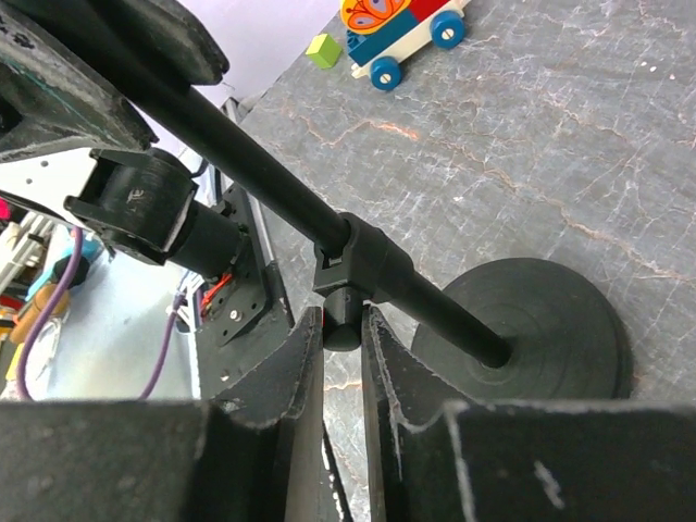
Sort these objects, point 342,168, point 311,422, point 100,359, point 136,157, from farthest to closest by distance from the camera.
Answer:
point 100,359
point 342,168
point 136,157
point 311,422

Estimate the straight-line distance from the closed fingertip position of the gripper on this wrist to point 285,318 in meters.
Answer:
0.25

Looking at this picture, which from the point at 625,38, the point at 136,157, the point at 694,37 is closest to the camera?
the point at 694,37

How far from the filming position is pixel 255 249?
44.9cm

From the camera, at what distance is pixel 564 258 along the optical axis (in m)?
0.25

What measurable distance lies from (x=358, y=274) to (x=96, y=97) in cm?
8.4

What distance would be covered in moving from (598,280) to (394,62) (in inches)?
10.51

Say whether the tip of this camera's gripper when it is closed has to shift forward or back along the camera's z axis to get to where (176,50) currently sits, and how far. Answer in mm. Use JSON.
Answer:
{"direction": "back", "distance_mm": 52}

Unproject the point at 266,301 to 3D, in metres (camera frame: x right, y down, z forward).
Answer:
(-0.069, 0.035, 0.403)

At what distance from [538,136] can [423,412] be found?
0.27 m

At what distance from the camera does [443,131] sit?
359 mm

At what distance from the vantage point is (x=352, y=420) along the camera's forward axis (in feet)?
0.99

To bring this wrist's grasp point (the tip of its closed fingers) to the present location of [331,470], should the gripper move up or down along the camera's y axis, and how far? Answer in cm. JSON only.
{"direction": "down", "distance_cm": 11.5}

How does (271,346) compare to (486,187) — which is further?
(271,346)

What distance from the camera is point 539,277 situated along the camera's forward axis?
0.792 feet

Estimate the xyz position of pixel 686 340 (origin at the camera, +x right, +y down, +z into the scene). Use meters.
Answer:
(0.147, 0.035, 0.202)

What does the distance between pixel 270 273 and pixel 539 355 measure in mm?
265

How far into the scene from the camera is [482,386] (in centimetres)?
23.5

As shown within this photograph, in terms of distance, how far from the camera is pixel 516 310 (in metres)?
0.24

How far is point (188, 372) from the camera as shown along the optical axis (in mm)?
450

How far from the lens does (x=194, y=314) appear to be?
1.618 feet

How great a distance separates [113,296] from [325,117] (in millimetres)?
404

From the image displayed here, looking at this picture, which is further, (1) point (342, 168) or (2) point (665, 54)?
(1) point (342, 168)

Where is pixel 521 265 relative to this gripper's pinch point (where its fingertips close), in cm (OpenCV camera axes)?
(9.4, -1.5, 10.2)

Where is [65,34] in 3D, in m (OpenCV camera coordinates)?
(-0.056, -0.045, 0.092)

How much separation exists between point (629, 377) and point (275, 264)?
299 mm

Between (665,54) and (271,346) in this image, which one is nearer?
(665,54)
